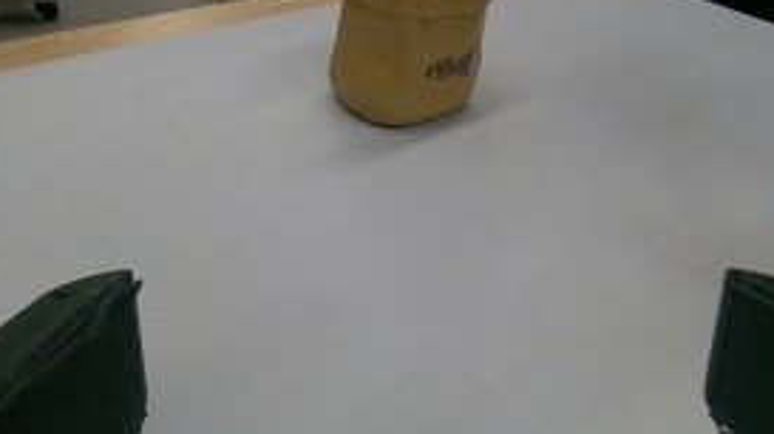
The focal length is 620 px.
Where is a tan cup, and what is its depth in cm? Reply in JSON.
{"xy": [406, 38], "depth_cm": 30.6}
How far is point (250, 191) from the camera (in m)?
0.29
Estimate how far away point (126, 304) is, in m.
0.08
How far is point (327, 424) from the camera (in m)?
0.19
